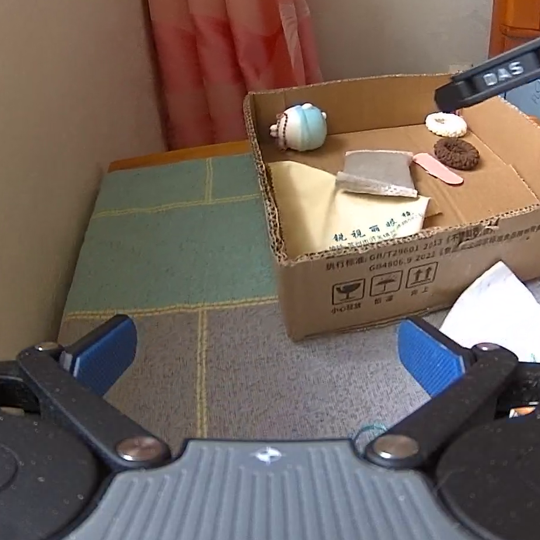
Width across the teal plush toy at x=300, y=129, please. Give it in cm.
5.5 cm
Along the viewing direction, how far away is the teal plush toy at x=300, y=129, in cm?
40.8 cm
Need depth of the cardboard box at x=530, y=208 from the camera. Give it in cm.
23.9 cm
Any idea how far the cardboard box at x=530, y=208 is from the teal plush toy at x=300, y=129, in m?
0.230 m
